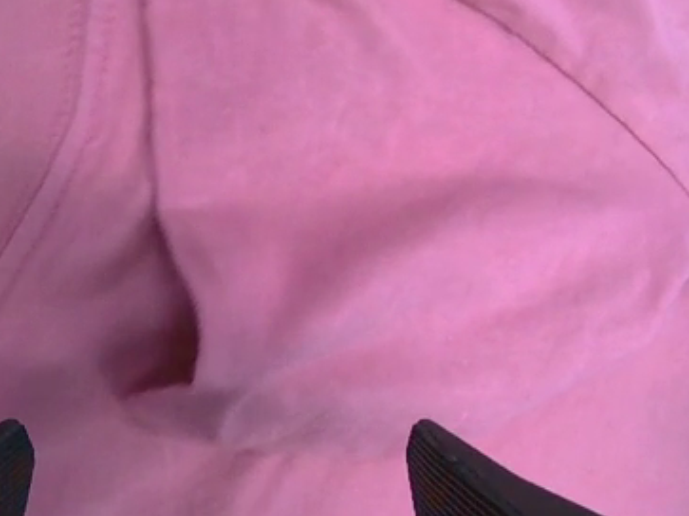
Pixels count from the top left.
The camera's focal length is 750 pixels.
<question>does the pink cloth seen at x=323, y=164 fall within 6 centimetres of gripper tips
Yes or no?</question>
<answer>no</answer>
